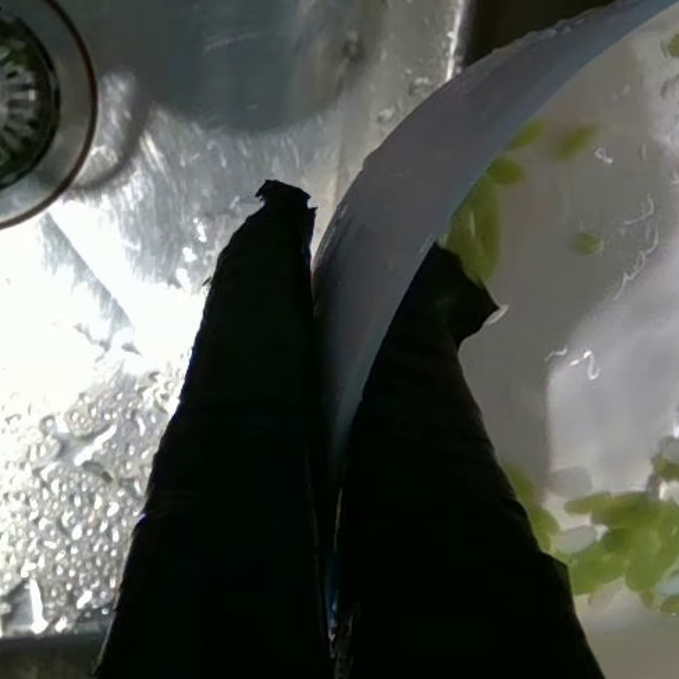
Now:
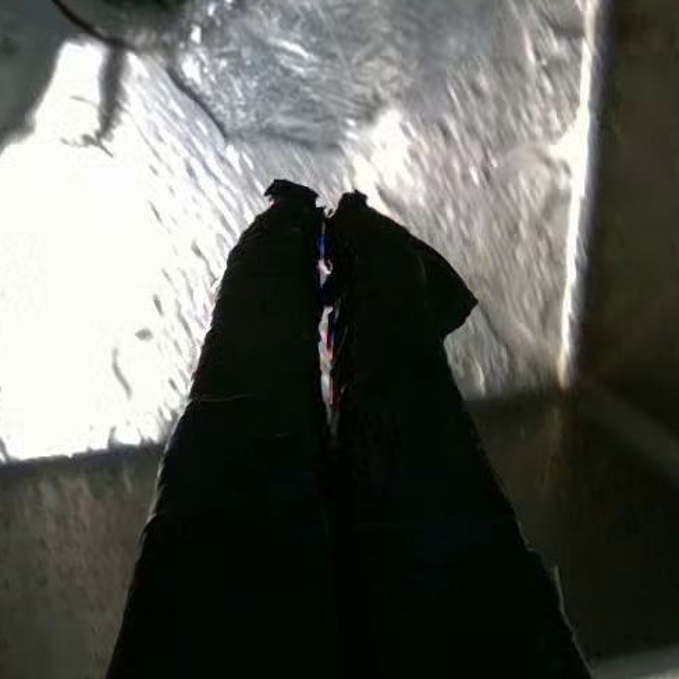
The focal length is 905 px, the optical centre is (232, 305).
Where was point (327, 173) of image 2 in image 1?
[136, 387]
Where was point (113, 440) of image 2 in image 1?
out of view
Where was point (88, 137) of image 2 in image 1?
out of view
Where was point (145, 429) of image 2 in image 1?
out of view
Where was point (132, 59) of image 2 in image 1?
out of view
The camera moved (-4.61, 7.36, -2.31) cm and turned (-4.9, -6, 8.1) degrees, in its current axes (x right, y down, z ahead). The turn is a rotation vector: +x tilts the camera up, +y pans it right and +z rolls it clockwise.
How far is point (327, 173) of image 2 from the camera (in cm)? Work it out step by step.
Match in image 1: (136, 387)
Lens distortion: small
Corrected for the turn = (136, 387) rotated by (4.9, 6, -8.1) degrees = (238, 315)
Parallax in y = 315 - 173 = 142 px
Pixels from centre = 315 - 305 = 10 px
Depth = (focal length * move down - pixels from centre * move ahead) / parallax = (905 * 7.36 - 10 * (-2.31)) / 142 = (6660.8 - (-23.1)) / 142 = 6683.9 / 142 = 47.1 cm
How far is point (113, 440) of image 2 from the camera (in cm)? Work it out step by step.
Match in image 1: out of view, so can't triangulate
Estimated depth ~ 48.3 cm
